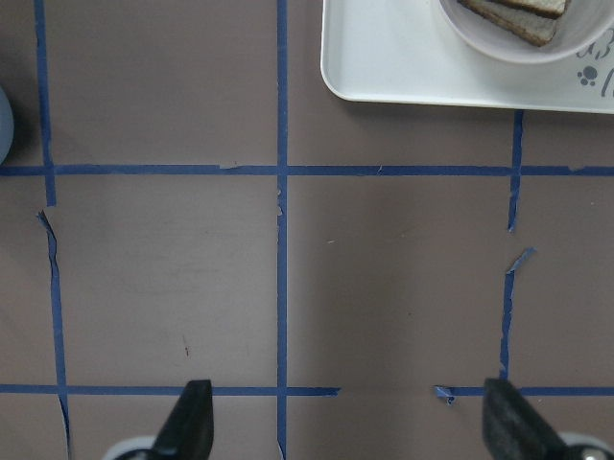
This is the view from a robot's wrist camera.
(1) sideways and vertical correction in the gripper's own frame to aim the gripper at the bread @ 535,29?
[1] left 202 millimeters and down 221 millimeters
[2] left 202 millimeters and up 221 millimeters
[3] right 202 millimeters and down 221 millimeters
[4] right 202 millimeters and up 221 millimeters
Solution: 4
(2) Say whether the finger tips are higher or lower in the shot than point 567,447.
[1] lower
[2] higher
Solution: 2
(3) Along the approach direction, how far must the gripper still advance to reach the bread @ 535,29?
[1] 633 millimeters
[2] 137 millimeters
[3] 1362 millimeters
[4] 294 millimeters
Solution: 4
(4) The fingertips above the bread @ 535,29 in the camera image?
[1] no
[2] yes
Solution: 1
